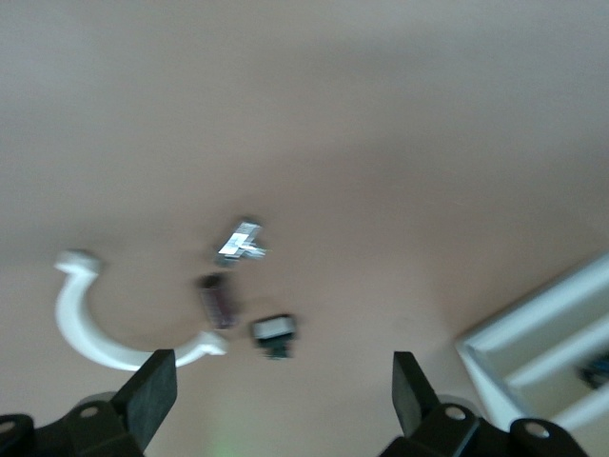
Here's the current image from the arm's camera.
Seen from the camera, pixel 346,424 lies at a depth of 59.0 centimeters.
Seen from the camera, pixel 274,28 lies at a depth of 33.3 centimeters.
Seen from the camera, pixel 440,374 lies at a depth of 58.7 centimeters.
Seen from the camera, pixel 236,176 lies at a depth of 38.4 centimeters.
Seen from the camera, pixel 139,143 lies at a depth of 35.1 centimeters.
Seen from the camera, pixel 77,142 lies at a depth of 33.9 centimeters.
